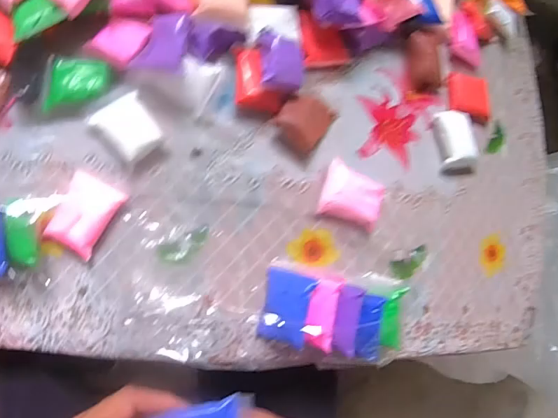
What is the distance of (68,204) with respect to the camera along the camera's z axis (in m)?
0.34

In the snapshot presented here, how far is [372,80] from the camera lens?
437 millimetres

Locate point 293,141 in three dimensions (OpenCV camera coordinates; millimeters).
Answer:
(15, -62, 393)

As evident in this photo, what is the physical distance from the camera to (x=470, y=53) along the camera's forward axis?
0.46 metres

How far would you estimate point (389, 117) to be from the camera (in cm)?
44.2

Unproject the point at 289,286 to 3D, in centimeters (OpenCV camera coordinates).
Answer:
(1.0, 6.7, 37.4)

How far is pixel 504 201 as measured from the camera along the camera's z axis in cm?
48.0

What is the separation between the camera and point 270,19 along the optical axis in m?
0.39

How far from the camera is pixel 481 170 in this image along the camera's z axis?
469mm

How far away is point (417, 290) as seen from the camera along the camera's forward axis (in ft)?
1.45

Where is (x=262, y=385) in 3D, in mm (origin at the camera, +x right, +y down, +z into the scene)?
(-13, 207, 480)

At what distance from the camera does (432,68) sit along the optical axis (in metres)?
0.45
